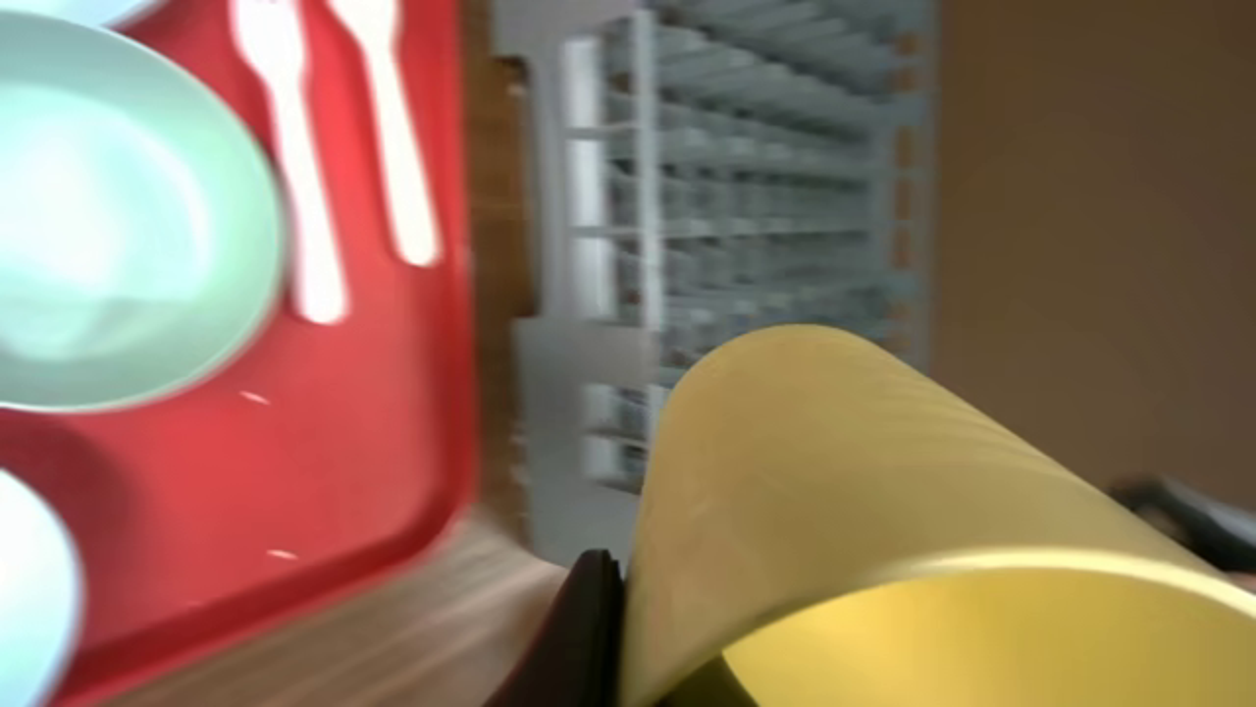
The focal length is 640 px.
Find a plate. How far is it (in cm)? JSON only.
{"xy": [142, 217], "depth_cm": 24.2}
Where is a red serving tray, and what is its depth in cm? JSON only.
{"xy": [242, 503], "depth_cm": 28.0}
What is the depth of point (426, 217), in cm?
32.9
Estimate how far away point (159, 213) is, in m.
0.24
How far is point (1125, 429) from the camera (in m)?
0.63
